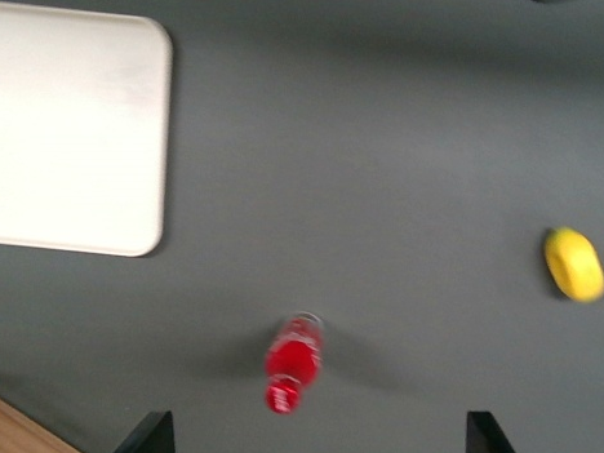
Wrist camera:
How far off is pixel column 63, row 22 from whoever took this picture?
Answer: Looks like 59.0 cm.
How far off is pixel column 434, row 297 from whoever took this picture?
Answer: Looks like 58.7 cm.
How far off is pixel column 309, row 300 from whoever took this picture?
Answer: Looks like 60.0 cm.
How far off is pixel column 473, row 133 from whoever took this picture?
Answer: Looks like 56.4 cm.
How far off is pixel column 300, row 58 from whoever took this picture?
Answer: Looks like 57.3 cm.
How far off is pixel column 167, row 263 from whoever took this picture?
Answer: Looks like 61.1 cm.
